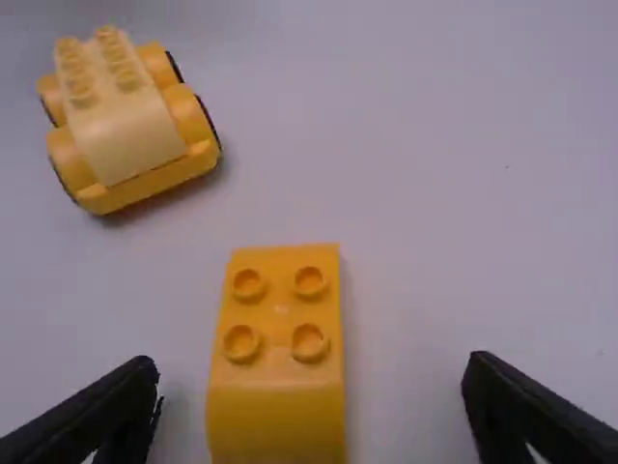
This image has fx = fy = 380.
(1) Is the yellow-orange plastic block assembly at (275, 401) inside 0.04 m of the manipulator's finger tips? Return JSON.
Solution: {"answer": true}
